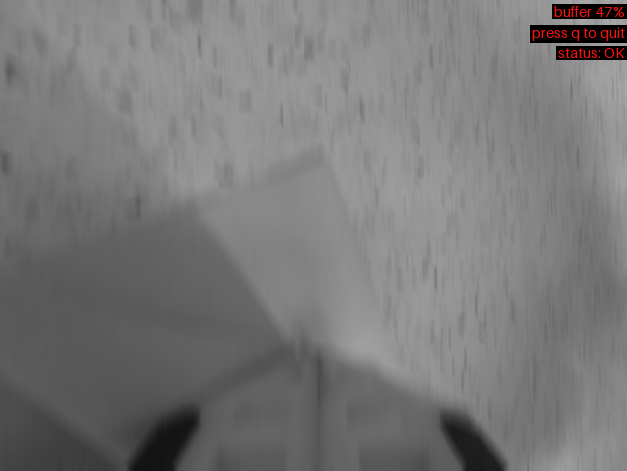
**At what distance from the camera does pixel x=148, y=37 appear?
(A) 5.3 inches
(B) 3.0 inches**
B

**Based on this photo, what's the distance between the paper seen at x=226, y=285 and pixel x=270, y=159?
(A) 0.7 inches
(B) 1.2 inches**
B

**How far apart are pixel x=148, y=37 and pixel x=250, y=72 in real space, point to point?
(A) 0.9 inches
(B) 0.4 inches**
A

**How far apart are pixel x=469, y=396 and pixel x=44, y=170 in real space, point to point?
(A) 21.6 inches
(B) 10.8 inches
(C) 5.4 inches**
C

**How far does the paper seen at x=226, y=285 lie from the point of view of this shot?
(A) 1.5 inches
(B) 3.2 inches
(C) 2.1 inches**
B

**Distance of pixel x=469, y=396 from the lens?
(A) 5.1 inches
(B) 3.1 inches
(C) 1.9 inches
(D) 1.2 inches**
A

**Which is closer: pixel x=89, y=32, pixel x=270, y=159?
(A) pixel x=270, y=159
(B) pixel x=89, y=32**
B

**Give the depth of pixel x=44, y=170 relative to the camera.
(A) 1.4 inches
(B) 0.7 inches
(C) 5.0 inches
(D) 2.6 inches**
D

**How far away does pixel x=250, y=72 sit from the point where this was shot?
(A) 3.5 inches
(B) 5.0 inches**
A

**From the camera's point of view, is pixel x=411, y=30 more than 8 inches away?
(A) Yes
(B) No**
B

